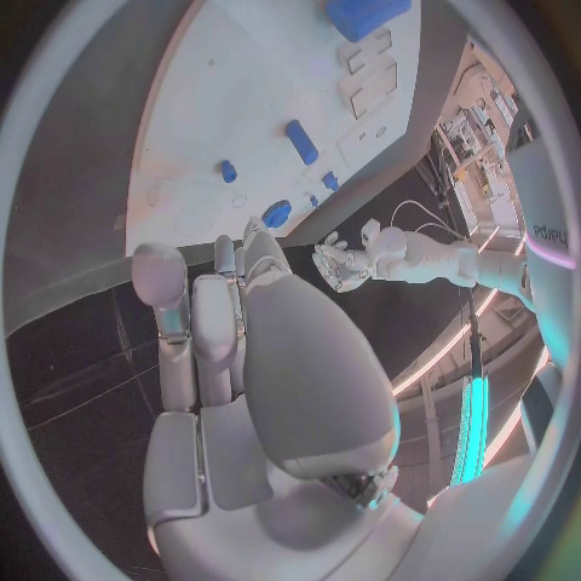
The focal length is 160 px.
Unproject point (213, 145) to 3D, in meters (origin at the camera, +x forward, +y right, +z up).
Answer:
(0.122, -0.066, 0.108)

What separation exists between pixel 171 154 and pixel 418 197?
866mm

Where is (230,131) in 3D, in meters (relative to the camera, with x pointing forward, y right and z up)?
(0.119, -0.050, 0.117)

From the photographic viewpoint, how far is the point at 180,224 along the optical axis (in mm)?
184

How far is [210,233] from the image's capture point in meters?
0.243

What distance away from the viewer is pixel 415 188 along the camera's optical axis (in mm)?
542

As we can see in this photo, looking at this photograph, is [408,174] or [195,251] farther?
[408,174]

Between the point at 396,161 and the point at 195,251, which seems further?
the point at 396,161

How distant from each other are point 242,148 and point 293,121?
0.058 meters

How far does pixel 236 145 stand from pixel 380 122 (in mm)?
238

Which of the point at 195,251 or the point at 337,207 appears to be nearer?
the point at 195,251

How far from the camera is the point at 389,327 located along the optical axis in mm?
877

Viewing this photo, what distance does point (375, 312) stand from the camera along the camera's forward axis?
0.902 meters

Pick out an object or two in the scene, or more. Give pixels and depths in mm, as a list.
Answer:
- peg [301, 141]: 132 mm

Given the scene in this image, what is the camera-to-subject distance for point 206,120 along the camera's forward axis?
0.317ft

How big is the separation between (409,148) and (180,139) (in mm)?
568

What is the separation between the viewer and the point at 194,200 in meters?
0.166

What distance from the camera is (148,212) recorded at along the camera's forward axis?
13.3 centimetres
